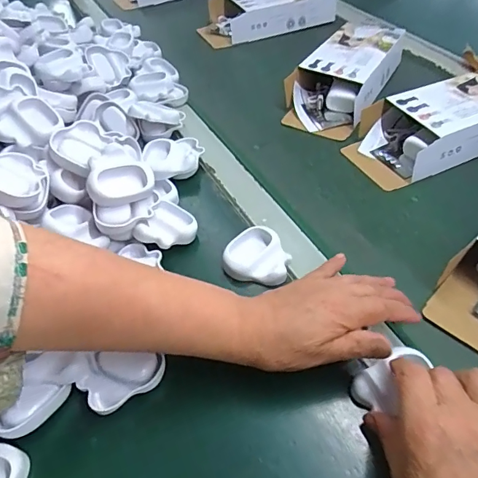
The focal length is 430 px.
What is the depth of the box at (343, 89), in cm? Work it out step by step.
Edge pixels: (377, 25), (302, 130)
Physical span ~ 18.7 cm
Span in the image = sqrt((377 - 302)**2 + (130 - 25)**2) = 129 px
Distance from the camera = focal length * physical span / span in the image = 430 * 18.7 / 129 = 62.3 cm
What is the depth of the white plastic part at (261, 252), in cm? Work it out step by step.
Edge pixels: (222, 256), (291, 256)
Physical span ~ 6.8 cm
Span in the image = 291 - 222 = 69 px
Distance from the camera = focal length * physical span / span in the image = 430 * 6.8 / 69 = 42.4 cm
